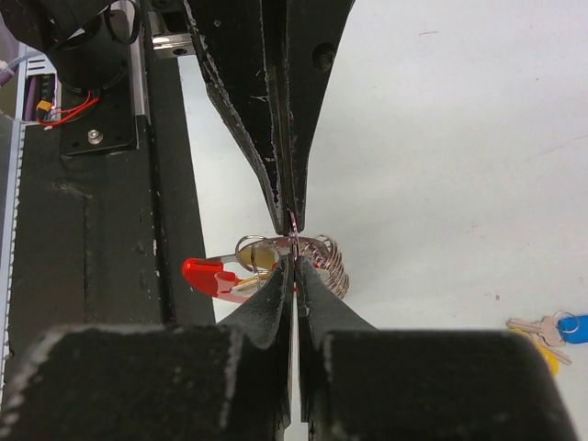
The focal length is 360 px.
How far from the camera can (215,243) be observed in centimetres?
32.6

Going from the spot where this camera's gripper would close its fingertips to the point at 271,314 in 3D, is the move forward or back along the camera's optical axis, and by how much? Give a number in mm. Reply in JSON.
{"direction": "back", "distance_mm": 63}

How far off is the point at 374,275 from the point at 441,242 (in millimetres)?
74

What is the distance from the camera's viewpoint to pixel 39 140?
13.98 inches

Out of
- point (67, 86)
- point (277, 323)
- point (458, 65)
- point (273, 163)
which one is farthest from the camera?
point (458, 65)

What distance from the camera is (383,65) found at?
42.4 centimetres

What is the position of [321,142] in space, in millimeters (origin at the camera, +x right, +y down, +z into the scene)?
(24, -84, 375)

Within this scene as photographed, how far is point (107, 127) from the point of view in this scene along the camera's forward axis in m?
0.360

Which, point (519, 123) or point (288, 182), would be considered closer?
point (288, 182)

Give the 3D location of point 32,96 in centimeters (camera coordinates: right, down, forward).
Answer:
(-28.5, -13.6, 38.1)

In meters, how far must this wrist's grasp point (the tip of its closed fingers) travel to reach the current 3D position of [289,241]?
0.018

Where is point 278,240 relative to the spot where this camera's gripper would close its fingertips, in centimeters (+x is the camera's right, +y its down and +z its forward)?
(-0.8, -0.9, 1.8)

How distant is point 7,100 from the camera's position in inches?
14.91

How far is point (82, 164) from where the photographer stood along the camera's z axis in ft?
1.137

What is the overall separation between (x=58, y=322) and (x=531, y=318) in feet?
1.314

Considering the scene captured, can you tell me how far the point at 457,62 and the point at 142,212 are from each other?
0.398m

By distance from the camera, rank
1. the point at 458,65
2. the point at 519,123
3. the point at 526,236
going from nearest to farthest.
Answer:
the point at 526,236
the point at 519,123
the point at 458,65

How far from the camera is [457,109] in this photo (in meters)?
0.403

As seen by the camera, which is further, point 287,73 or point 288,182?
point 288,182

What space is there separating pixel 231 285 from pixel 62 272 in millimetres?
192

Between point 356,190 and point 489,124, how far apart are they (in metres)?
0.180

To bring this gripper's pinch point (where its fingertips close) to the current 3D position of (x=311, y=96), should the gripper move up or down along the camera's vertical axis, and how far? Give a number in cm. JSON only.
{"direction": "up", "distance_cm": 6.0}

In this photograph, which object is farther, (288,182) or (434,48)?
(434,48)

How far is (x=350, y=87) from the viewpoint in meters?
0.407

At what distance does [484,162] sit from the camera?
1.235 ft

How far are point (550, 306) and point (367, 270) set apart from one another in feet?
0.547

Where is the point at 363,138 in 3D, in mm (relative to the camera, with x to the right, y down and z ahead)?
(69, -90, 380)
